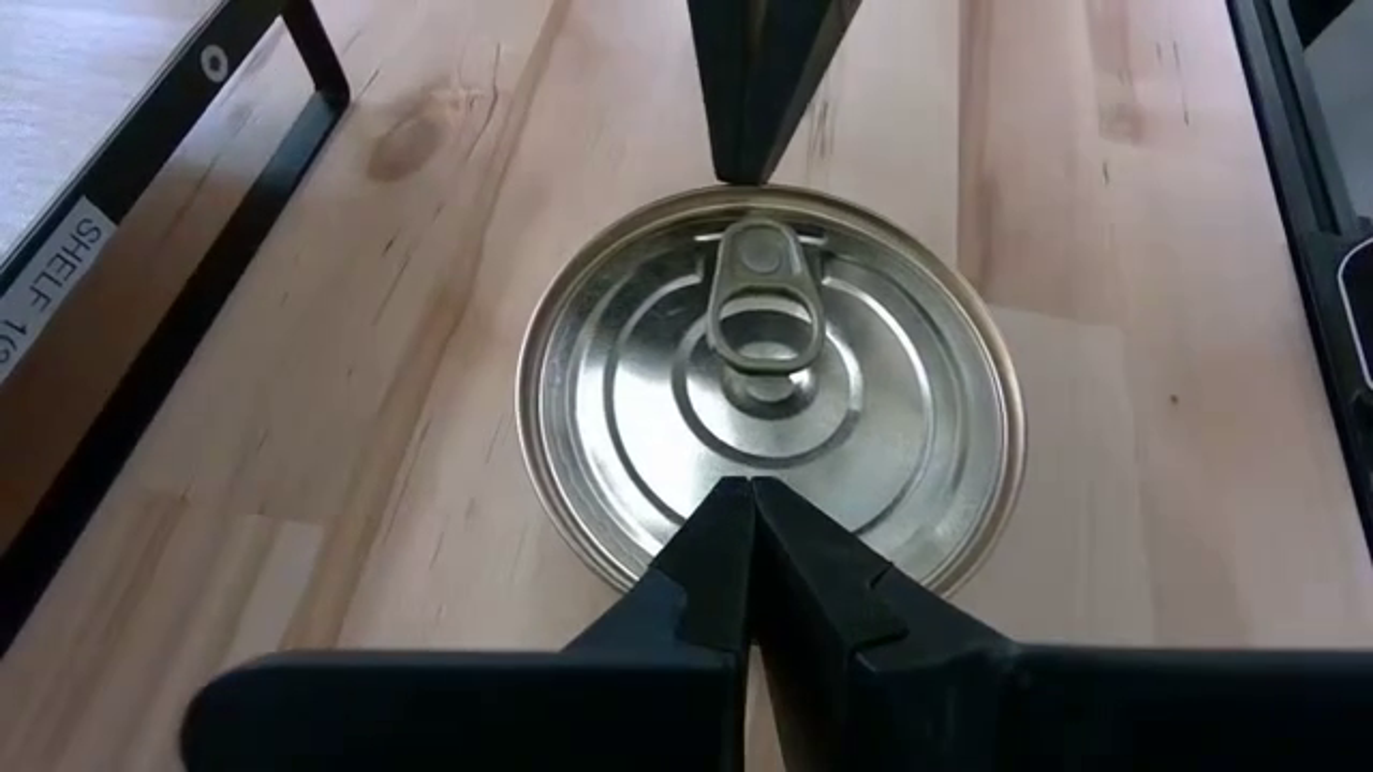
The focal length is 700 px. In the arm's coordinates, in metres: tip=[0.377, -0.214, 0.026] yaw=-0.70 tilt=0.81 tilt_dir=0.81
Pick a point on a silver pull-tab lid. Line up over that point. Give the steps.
Silver pull-tab lid: pixel (762, 387)
Spot straight below the gripper: (732, 563)
Offset right in the image ≈ 0.003 m
Offset up in the image ≈ 0.022 m
Image right, in the arm's axes = (cos(yaw), sin(yaw)) = (cos(-0.70), sin(-0.70)) = (0.765, -0.644)
Image up, in the arm's axes = (-sin(yaw), cos(yaw)) = (0.644, 0.765)
Move = offset right × image right + offset up × image up = 0.003 × (0.765, -0.644) + 0.022 × (0.644, 0.765) = (0.016, 0.015) m
New position = tip + move = (0.377, -0.214) + (0.016, 0.015) = (0.393, -0.199) m
Distance to move = √(0.016² + 0.015²) = 0.022 m
Lined up before the move (within 0.02 m)? 0.022 ≥ 0.02, so no
